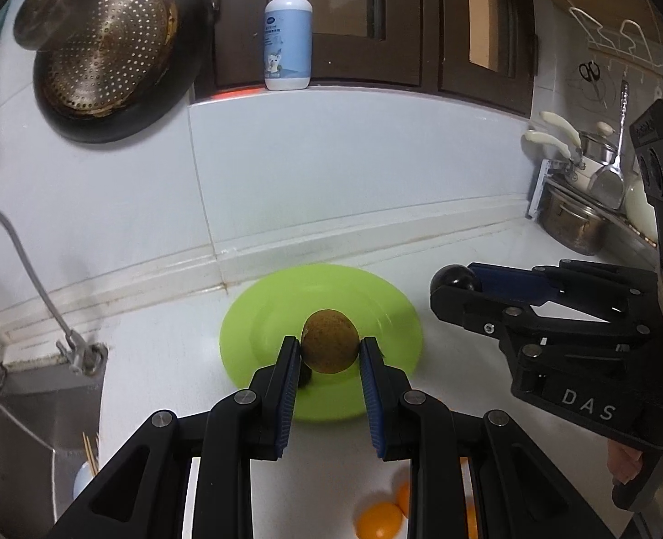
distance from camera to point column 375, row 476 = 182 mm
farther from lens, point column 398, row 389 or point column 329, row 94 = point column 329, row 94
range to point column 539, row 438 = 184 mm
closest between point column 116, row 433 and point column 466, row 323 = point column 466, row 323
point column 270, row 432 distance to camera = 68 mm
